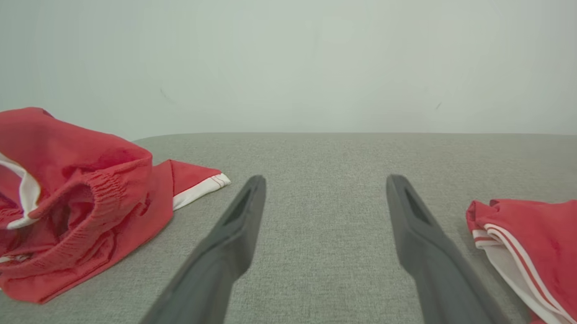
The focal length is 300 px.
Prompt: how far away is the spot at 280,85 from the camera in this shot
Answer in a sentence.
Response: The distance between the lens and the spot at 280,85 is 0.621m.

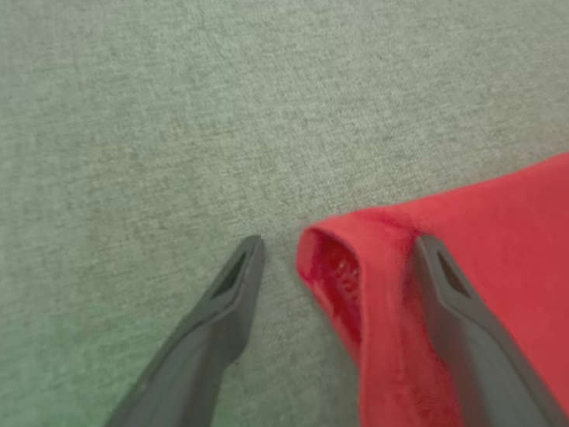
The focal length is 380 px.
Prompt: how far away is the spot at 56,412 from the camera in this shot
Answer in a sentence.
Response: The distance between the lens and the spot at 56,412 is 0.080m.

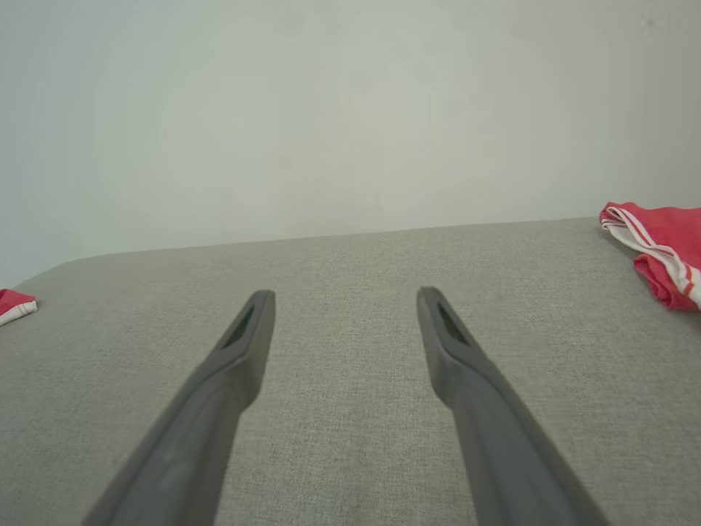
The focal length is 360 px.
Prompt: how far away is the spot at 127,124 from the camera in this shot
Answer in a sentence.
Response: The distance between the lens and the spot at 127,124 is 0.661m.

